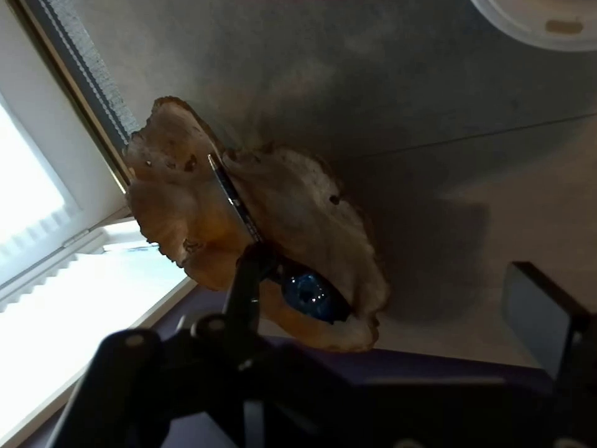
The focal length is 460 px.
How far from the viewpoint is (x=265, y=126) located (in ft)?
1.374

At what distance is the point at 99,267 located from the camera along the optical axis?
1.551 metres

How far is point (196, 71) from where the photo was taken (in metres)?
0.426

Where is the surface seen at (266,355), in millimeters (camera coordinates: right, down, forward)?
(-7, 28, 96)

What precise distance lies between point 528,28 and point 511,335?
1.062 feet

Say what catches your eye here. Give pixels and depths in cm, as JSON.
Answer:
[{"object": "grey tabletop", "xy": [568, 162], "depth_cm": 30.2}, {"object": "pen", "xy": [236, 198], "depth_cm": 45.1}, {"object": "natural-edge wooden bowl", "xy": [294, 224], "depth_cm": 45.0}]

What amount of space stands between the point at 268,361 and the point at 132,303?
1064mm

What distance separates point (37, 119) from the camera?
172.0 centimetres

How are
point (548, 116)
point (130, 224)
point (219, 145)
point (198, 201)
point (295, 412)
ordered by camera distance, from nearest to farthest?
point (295, 412) < point (548, 116) < point (219, 145) < point (198, 201) < point (130, 224)

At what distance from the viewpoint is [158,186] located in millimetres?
485

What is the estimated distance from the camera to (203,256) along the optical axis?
508mm

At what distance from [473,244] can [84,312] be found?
1.099 m

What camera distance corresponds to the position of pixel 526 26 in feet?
0.540

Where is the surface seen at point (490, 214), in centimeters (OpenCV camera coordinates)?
(14.8, -0.7, 35.2)

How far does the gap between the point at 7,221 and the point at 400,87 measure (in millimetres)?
1698

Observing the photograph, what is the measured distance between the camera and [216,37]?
39.3cm

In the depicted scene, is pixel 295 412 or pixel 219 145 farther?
pixel 219 145

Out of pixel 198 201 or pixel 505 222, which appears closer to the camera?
pixel 505 222
